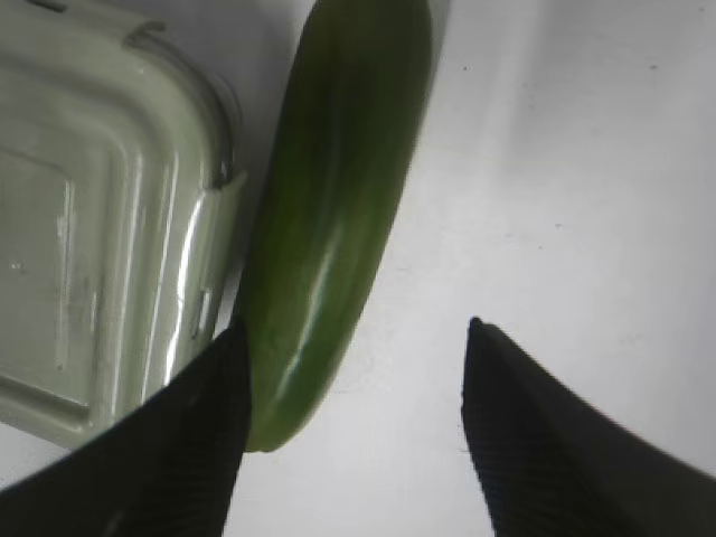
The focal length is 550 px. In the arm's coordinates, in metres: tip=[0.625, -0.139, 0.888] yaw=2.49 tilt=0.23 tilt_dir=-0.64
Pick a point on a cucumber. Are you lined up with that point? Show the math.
Cucumber: pixel (336, 223)
Spot straight below the gripper: (406, 219)
Error right in the picture ~ -0.016 m
Error up in the picture ~ 0.013 m
Picture right, in the arm's axes = (cos(yaw), sin(yaw)) = (cos(2.49), sin(2.49)) = (-0.795, 0.606)
Picture up, in the arm's axes = (-sin(yaw), cos(yaw)) = (-0.606, -0.795)
Move = error right * picture right + error up * picture up = -0.016 * (-0.795, 0.606) + 0.013 * (-0.606, -0.795) = (0.005, -0.020) m
Goal = tip + move = (0.625, -0.139) + (0.005, -0.020) = (0.630, -0.159) m
Length of the move = sqrt(0.005**2 + (-0.020)**2) = 0.021 m
Lined up (within 0.02 m)? 0.021 >= 0.02, so no
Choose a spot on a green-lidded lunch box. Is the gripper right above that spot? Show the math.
Green-lidded lunch box: pixel (100, 223)
Spot straight below the gripper: (406, 219)
Error right in the picture ~ -0.079 m
Error up in the picture ~ 0.016 m
Picture right, in the arm's axes = (cos(yaw), sin(yaw)) = (cos(2.49), sin(2.49)) = (-0.795, 0.606)
Picture up, in the arm's axes = (-sin(yaw), cos(yaw)) = (-0.606, -0.795)
Move = error right * picture right + error up * picture up = -0.079 * (-0.795, 0.606) + 0.016 * (-0.606, -0.795) = (0.053, -0.061) m
Goal = tip + move = (0.625, -0.139) + (0.053, -0.061) = (0.678, -0.200) m
Length of the move = sqrt(0.053**2 + (-0.061)**2) = 0.081 m
Lined up (within 0.02 m)? 0.081 >= 0.02, so no
